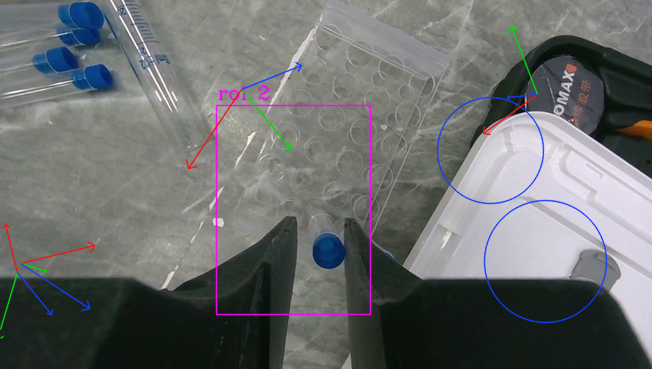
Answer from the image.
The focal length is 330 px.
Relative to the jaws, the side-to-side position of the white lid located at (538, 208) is one hundred twenty-three millimetres to the right.
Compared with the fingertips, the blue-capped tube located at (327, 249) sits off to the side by four millimetres to the right.
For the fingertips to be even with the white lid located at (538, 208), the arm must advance twenty-nine millimetres.
